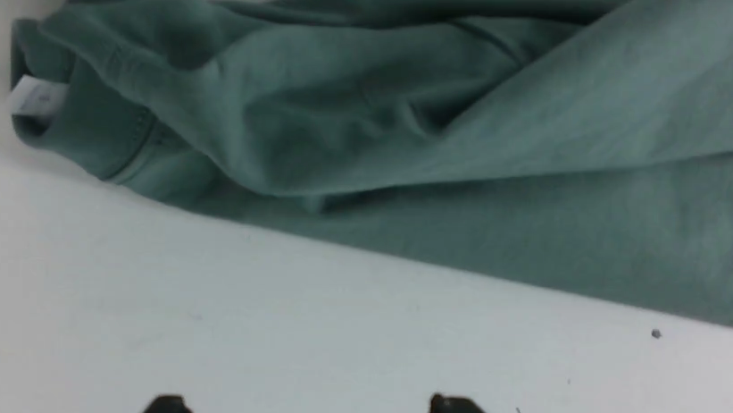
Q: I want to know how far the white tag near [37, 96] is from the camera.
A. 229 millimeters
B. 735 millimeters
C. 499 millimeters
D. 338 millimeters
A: A
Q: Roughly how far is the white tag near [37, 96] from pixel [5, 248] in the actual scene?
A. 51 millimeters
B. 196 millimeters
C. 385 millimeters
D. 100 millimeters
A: A
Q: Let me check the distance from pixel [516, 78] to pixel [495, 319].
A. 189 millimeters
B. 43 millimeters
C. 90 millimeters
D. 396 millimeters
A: C
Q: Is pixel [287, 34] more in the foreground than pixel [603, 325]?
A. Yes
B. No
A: A
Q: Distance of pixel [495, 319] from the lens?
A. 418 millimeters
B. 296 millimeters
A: B
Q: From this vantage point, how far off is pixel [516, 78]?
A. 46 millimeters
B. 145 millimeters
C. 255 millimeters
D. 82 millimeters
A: C
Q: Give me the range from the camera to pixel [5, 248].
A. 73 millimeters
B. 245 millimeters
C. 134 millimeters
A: B
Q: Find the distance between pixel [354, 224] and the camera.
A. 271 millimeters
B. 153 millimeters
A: A
